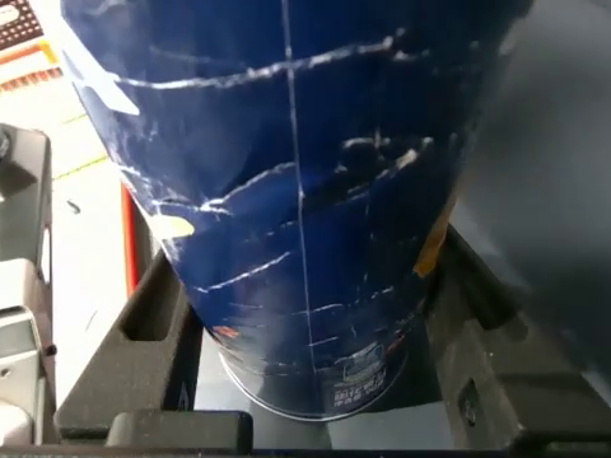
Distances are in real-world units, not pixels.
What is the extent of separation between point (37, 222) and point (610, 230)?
0.43 meters

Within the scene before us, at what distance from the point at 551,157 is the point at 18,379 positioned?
1.247 ft

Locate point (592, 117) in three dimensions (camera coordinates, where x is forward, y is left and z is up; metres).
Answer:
(0.208, -0.139, 0.054)

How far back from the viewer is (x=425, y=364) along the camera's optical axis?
0.14 meters

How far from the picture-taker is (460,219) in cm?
18.5

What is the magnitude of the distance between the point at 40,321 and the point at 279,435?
287 mm

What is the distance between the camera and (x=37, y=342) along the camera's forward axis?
32.4cm

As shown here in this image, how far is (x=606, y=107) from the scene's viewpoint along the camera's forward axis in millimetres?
211

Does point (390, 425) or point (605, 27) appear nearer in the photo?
point (390, 425)

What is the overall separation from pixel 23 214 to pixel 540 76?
1.402ft

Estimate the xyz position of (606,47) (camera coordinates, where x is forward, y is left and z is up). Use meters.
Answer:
(0.235, -0.164, 0.099)

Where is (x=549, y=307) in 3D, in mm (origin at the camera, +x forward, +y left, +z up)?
(154, -87, -28)

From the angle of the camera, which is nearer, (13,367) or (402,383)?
(402,383)

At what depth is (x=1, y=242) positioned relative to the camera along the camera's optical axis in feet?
1.16

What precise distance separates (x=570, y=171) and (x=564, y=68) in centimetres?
7.9

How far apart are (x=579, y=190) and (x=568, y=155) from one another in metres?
0.02

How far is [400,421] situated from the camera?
5.27 inches

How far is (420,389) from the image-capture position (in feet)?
0.46

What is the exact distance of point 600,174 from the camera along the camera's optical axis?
18.7 centimetres

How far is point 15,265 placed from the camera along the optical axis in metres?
0.34
